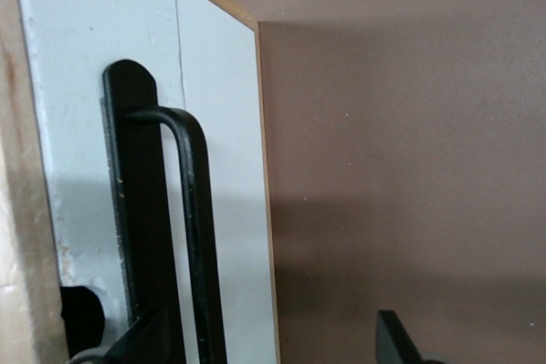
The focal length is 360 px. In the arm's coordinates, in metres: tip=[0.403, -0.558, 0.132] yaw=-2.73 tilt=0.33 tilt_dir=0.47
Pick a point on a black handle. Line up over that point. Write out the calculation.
Black handle: at (134, 114)
Going straight down, the gripper lands at: (337, 252)
Offset right in the image ~ -0.054 m
Offset up in the image ~ 0.100 m
Image right, in the arm's axes = (cos(yaw), sin(yaw)) = (cos(-2.73), sin(-2.73)) = (-0.916, -0.400)
Image up, in the arm's axes = (-sin(yaw), cos(yaw)) = (0.400, -0.916)
Move = offset right * image right + offset up * image up = -0.054 * (-0.916, -0.400) + 0.100 * (0.400, -0.916) = (0.089, -0.070) m
Target = tip + move = (0.403, -0.558) + (0.089, -0.070) = (0.492, -0.628) m
Length of the move = sqrt(0.089**2 + (-0.070)**2) = 0.113 m
Already lined up (within 0.02 m)? 0.113 >= 0.02, so no
